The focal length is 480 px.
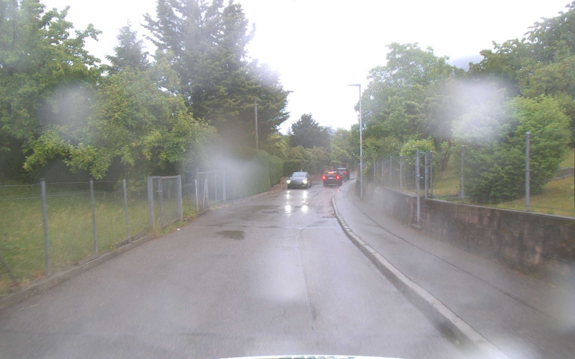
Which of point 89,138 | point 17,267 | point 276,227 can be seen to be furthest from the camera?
point 89,138

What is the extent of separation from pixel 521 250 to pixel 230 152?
1797 cm

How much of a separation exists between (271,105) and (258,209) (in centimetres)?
2468

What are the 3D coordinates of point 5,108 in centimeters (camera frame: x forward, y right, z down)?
(1605, -952, -217)

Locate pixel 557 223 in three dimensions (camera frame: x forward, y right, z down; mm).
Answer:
(6117, 3352, 568)

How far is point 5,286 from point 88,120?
44.8 ft

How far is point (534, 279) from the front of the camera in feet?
20.6

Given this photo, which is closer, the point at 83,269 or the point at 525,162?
the point at 83,269

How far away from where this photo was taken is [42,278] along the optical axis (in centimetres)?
635

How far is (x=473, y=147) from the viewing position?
9.72 metres

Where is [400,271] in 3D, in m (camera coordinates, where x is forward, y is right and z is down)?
(7.24, 1.62, 1.35)

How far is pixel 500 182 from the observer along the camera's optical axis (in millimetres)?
9520

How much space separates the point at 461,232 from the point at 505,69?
29.6 meters

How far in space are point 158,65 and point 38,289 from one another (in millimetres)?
13391

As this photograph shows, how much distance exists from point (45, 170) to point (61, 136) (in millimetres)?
6097

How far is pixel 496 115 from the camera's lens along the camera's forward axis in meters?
9.07

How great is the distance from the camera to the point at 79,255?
7813mm

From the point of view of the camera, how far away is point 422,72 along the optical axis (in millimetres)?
46162

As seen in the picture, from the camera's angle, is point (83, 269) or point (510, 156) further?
point (510, 156)

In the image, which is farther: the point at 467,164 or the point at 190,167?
the point at 190,167

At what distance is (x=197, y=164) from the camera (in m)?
23.8

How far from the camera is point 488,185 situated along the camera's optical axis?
9.74m

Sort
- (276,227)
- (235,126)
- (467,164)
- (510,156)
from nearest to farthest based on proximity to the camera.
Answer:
(510,156) → (467,164) → (276,227) → (235,126)
